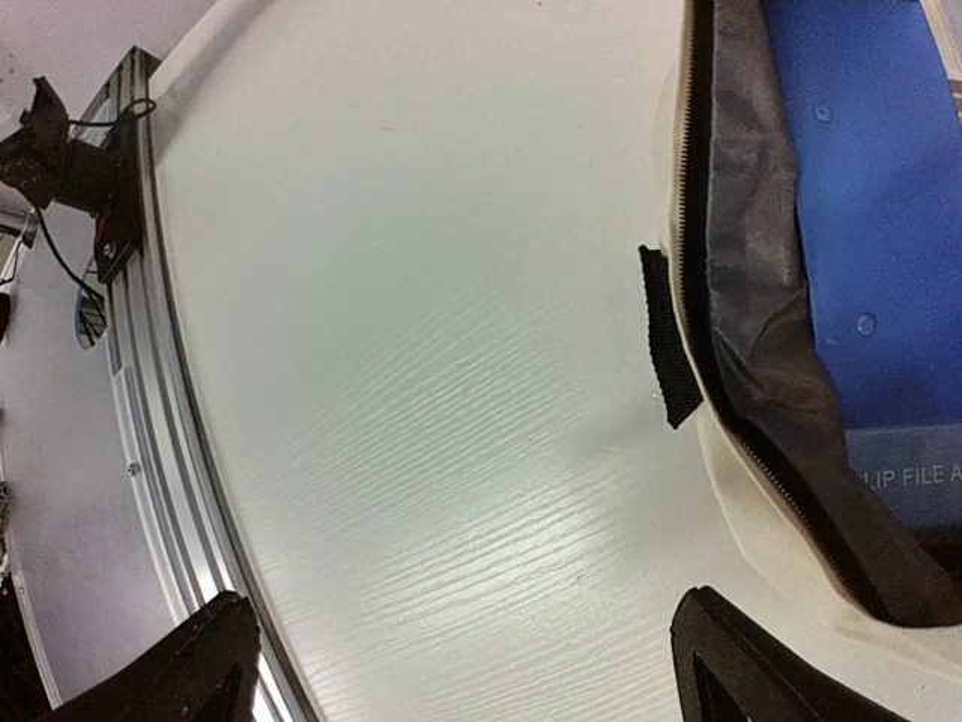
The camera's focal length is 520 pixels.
Would you say the metal rail at [143, 301] is left or right of the gripper? Tell me briefly.
Confirmed: left.

Along the gripper's pointing direction, would the metal rail at [143, 301] lie beyond a 11 cm advance? Answer yes or no.
yes

Forward distance along the approach axis, fingertips to the folder at [865, 226] (centimeters)? Tell me briefly.
Still 9.5 cm.

how much do we shift the wrist sideways to center the fingers on the folder at [865, 226]
Measure in centimeters. Tell me briefly.
Looks like 14.4 cm right.

